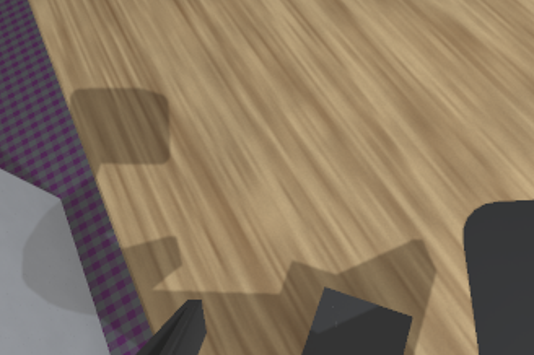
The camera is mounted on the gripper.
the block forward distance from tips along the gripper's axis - 11 mm.
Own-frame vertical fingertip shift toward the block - Down.
